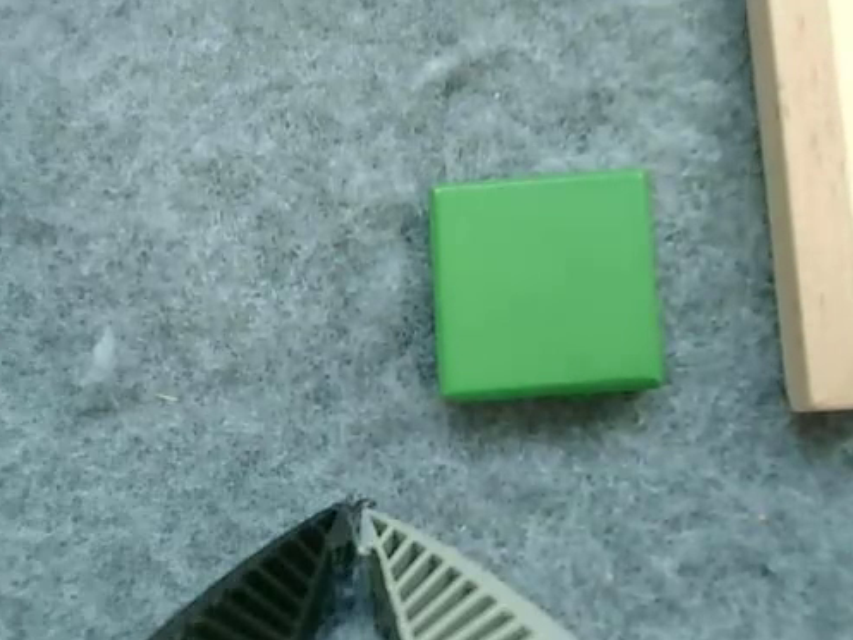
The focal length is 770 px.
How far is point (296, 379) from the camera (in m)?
0.135
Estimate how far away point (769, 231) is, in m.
0.128
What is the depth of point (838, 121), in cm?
11.9
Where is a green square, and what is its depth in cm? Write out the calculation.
Pixel: (547, 286)
Endpoints: (434, 291), (655, 279)
Size in pixels = √((655 − 434)² + (291 − 279)²) = 221 px
True size ≈ 3.4 cm
Depth = focal length × true size / size in pixels = 770 × 3.4 / 221 = 11.8 cm
